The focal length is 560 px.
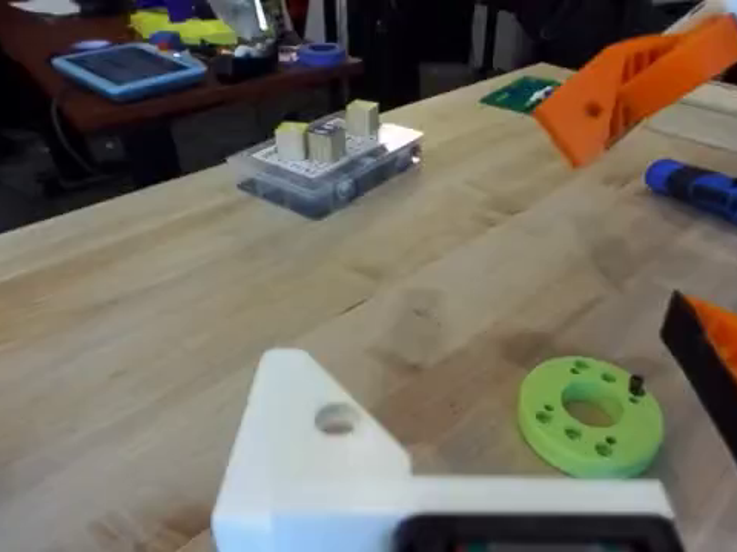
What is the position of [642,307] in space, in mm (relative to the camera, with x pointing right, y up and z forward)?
(225, -26, 443)

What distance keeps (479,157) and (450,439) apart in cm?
43.2

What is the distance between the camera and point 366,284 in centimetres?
47.7

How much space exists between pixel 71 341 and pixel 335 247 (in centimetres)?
22.4

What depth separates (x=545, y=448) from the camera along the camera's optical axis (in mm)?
320

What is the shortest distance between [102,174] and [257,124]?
75.3cm

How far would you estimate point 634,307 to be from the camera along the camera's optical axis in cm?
44.3

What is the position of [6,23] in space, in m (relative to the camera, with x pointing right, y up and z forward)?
(-0.988, 0.693, 1.617)

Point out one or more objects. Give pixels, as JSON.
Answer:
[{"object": "lime-green ring", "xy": [588, 414]}]

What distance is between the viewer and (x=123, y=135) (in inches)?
44.10

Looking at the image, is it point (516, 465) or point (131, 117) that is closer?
point (516, 465)

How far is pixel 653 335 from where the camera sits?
0.415 m

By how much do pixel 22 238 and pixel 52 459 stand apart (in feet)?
0.934

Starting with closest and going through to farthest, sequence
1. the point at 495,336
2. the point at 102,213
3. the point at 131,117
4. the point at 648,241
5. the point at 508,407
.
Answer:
the point at 508,407, the point at 495,336, the point at 648,241, the point at 102,213, the point at 131,117

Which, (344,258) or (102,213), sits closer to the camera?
(344,258)

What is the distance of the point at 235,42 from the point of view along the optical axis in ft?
4.512

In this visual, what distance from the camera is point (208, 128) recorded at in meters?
2.692

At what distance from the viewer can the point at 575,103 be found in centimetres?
26.8
